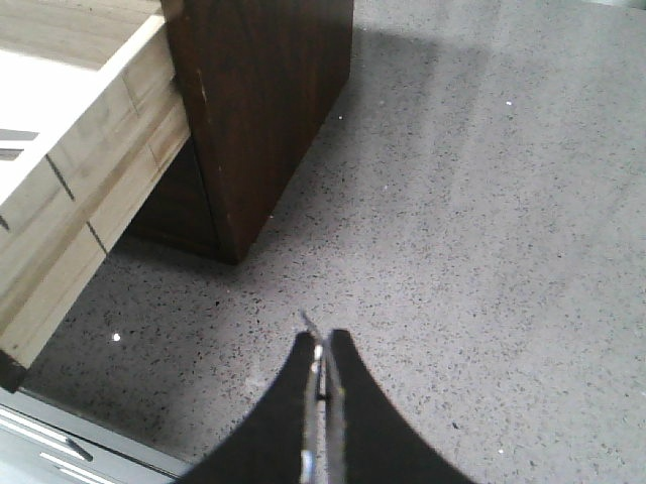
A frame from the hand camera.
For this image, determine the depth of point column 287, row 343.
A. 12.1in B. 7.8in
A.
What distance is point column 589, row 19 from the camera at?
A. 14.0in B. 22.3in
B.
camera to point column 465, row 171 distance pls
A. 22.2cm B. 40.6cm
B.
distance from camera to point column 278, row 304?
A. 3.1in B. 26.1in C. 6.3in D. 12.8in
D.
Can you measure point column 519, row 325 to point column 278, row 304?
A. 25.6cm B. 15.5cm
B.
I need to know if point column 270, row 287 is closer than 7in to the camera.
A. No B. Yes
A.
